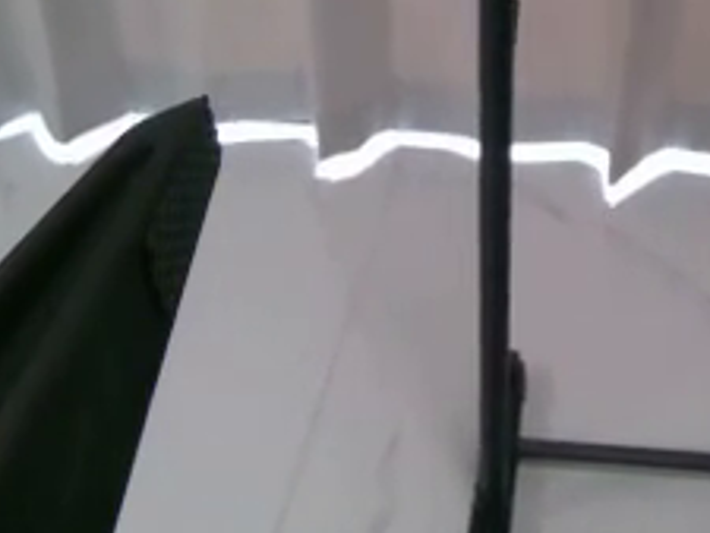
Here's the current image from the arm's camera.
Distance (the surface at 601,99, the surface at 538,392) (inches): 18.7
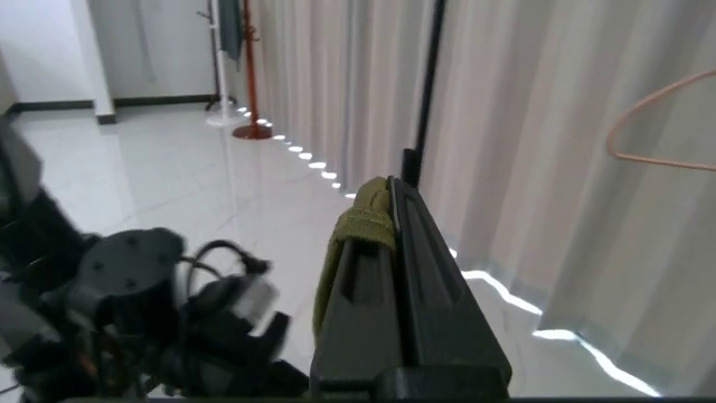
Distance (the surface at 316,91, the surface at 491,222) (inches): 58.0
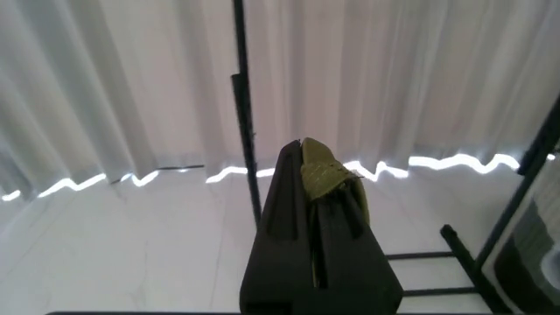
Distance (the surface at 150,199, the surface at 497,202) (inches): 63.7
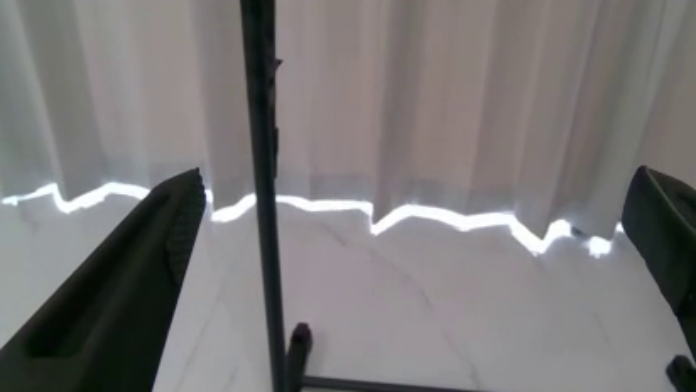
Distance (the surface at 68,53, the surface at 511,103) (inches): 40.6
